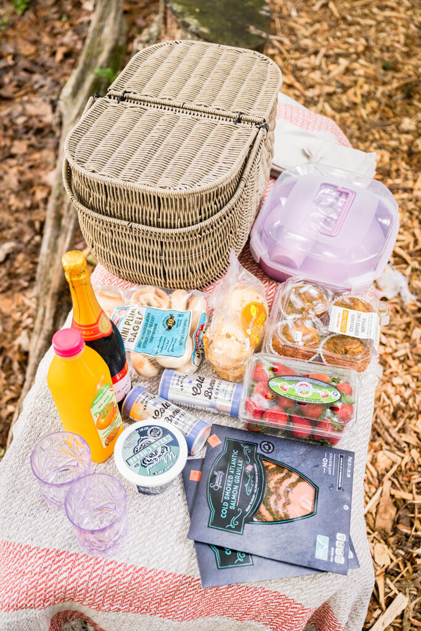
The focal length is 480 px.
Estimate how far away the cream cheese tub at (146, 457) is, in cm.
88.0
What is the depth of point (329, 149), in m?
1.561
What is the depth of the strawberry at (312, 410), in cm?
95.0
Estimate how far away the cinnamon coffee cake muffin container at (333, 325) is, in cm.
108.4
